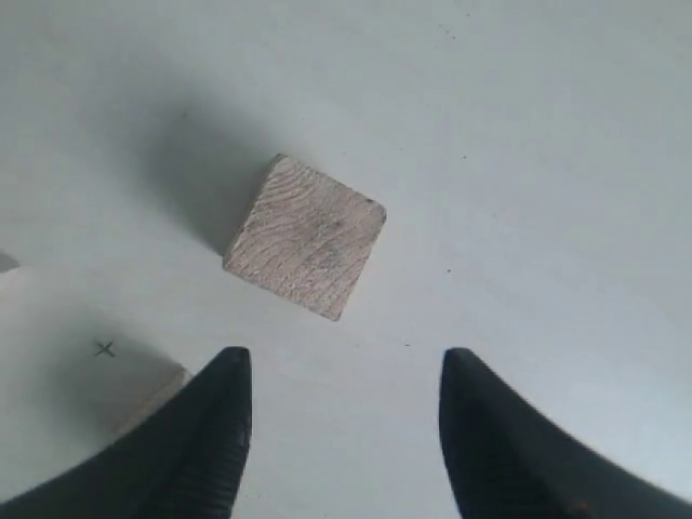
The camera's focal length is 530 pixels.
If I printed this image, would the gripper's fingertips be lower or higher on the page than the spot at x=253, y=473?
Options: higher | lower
higher
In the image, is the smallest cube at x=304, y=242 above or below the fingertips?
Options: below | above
above
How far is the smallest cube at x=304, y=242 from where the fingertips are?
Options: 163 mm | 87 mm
87 mm
